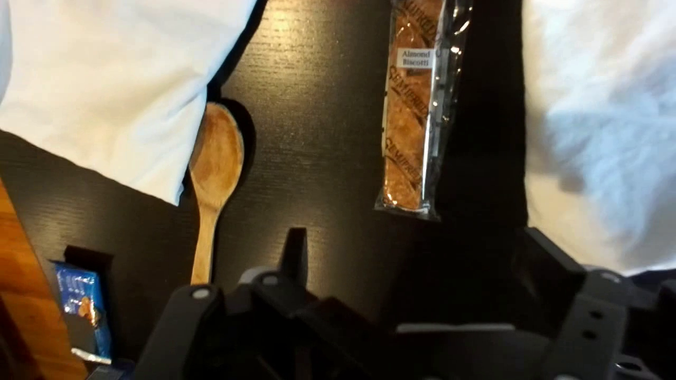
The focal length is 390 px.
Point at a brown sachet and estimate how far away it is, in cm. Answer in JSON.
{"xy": [410, 121], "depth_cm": 23.0}
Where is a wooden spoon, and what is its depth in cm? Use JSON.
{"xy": [216, 153], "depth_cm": 28.6}
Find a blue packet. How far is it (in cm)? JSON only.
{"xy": [84, 309], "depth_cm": 39.5}
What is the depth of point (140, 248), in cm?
36.2
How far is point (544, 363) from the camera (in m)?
0.074
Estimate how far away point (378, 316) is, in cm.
33.2
